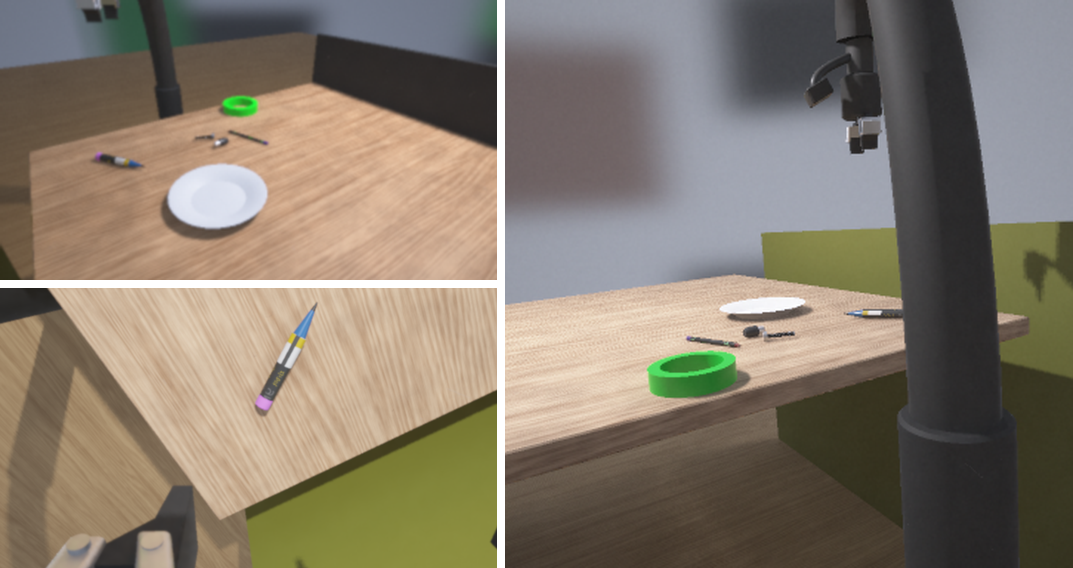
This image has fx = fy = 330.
Along the viewing direction, how far away is the marker seen at 285,362? A rough figure will do.
35 centimetres

how far away is point 30,488 from the camera in this shot
A rough figure will do.
117 centimetres

Find the distance between point 147,507 and the camera. A rough figure will do.
126 centimetres

Work out how far point 201,410 is from the marker seen at 285,362. A rough figure will do.
11 centimetres

Need to know the nearer one: point 393,521 or point 201,410.
Point 201,410

If I'm looking through this camera, how far away is point 318,443? A rough figure will do.
41 centimetres

